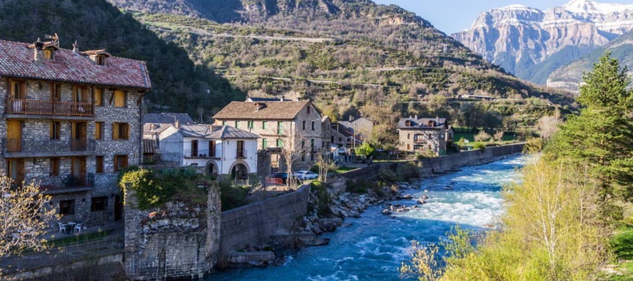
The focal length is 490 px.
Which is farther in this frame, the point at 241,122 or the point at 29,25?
the point at 29,25

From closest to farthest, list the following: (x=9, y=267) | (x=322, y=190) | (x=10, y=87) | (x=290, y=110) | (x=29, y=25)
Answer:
(x=9, y=267)
(x=10, y=87)
(x=322, y=190)
(x=290, y=110)
(x=29, y=25)

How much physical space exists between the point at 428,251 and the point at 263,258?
1060cm

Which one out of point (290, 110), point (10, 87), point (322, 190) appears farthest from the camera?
point (290, 110)

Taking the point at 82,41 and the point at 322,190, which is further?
the point at 82,41

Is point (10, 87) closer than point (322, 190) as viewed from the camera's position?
Yes

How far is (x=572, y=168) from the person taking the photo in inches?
1158

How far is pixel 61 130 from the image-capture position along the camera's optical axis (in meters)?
26.5

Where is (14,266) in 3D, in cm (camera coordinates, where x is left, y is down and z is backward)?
(1233, 515, -1988)

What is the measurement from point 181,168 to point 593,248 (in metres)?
20.5

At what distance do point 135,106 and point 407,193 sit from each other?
3316cm

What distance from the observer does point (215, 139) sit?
1641 inches

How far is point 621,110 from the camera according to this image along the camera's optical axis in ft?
97.7

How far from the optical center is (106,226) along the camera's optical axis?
27398 millimetres

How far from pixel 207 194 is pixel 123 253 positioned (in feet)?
16.3

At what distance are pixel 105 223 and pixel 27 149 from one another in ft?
19.2

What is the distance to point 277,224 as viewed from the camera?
3366 cm

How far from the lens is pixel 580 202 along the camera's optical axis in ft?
72.3

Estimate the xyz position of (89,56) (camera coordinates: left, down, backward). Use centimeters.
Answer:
(1354, -499, -2909)

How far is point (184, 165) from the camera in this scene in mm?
39787

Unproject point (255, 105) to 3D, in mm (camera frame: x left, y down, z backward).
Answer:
(6846, -3885, -54536)

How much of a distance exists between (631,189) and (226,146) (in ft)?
97.5

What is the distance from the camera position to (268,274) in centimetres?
2681
